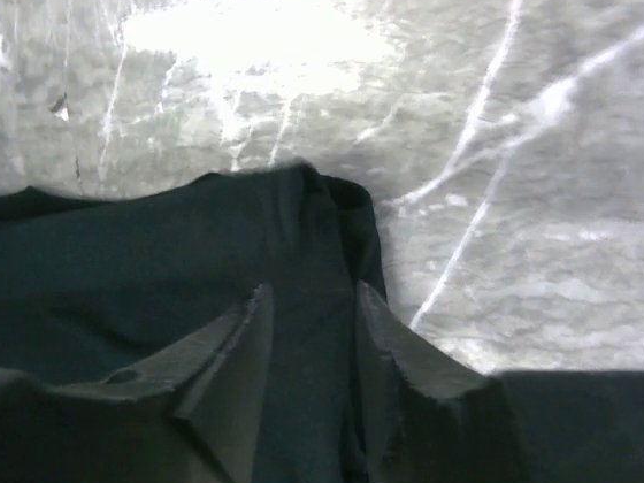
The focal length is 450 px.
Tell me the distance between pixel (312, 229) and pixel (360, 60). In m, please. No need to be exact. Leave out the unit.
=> 0.08
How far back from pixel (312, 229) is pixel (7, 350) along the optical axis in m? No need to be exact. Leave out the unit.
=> 0.07
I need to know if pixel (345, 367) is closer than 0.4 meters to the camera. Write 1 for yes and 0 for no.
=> 1
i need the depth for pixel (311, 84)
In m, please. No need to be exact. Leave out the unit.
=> 0.20
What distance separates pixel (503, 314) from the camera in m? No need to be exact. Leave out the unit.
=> 0.22
